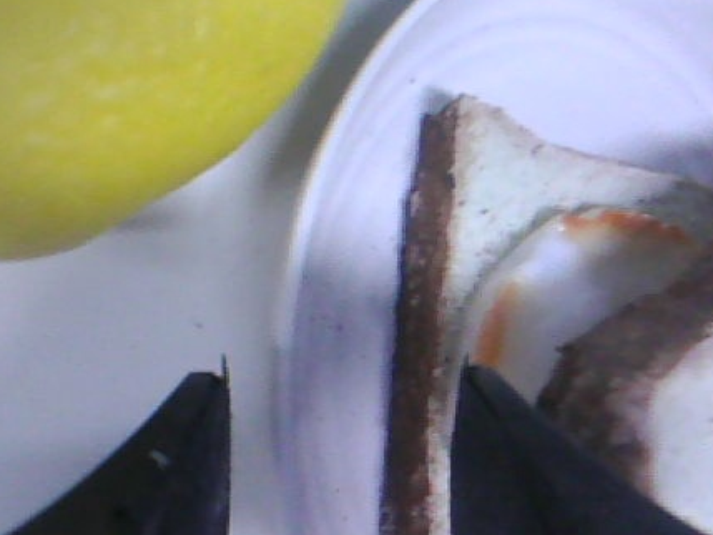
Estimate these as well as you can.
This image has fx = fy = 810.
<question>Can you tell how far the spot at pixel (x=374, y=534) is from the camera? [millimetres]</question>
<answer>185</answer>
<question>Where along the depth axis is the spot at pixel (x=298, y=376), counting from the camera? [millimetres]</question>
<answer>175</answer>
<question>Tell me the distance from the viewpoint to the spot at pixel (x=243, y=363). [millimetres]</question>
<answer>167</answer>
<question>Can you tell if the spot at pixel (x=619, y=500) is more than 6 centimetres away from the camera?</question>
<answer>yes</answer>
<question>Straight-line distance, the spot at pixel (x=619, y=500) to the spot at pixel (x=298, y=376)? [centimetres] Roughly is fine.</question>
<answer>10</answer>
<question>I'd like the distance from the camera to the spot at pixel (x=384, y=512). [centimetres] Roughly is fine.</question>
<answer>18</answer>
